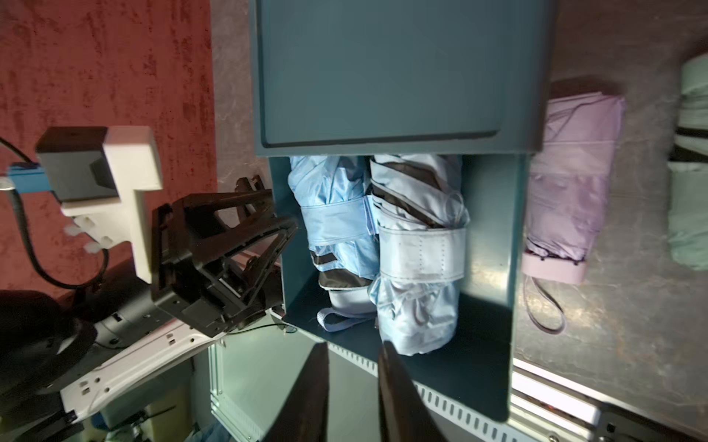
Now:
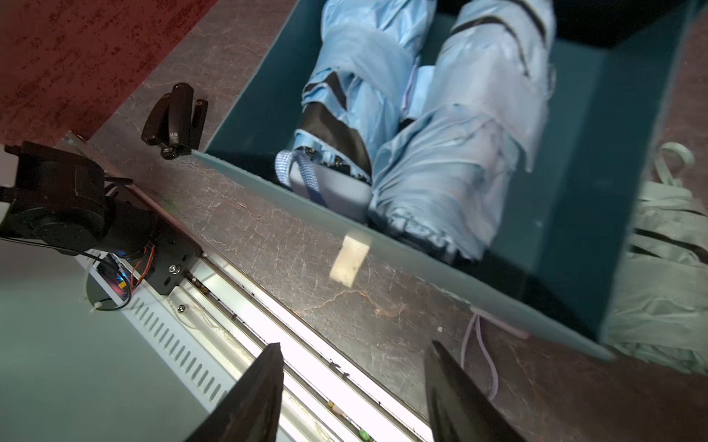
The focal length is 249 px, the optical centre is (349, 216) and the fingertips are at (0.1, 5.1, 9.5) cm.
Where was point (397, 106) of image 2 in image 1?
[365, 236]
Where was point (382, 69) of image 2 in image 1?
[343, 226]
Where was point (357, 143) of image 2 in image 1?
[353, 275]
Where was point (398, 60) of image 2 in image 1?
[350, 211]
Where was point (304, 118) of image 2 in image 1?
[319, 278]
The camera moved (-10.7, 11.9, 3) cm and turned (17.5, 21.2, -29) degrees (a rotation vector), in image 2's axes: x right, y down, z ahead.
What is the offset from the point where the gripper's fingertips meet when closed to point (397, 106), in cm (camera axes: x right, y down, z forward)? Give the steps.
Match in image 1: (365, 236)
Lens distortion: small
Without the rotation = (365, 236) rotated by (-17.5, -21.2, 29) degrees = (237, 299)
Disparity in y = 299 - 106 = 193 px
Pixels from centre = 299 - 216 = 83 px
Depth = (focal length * move down - pixels from centre * move ahead) / disparity = (249 * 11.9 - 83 * 3) / 193 = (2963.1 - 249) / 193 = 2714.1 / 193 = 14.1 cm
Right of the camera: about 2.7 cm
Down from the camera: about -5.8 cm
Offset = (right, down, depth) - fingertips = (2.7, -5.8, 14.1) - (0.1, 5.1, 9.5) = (2.6, -10.9, 4.6) cm
Would closing now pinch that exact spot? no
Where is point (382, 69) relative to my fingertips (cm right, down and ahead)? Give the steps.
Match in image 1: (343, 226)
Lens distortion: small
Without the rotation = (343, 226) rotated by (-17.5, -21.2, 29) degrees = (220, 277)
Disparity in y = 277 - 69 = 208 px
Pixels from centre = 277 - 216 = 61 px
Depth = (focal length * move down - pixels from centre * move ahead) / disparity = (249 * 11.9 - 61 * 3) / 208 = (2963.1 - 183) / 208 = 2780.1 / 208 = 13.4 cm
Right of the camera: about 1.8 cm
Down from the camera: about -7.4 cm
Offset = (right, down, depth) - fingertips = (1.8, -7.4, 13.4) - (0.1, 5.1, 9.5) = (1.7, -12.5, 3.9) cm
Would closing now pinch that exact spot? no
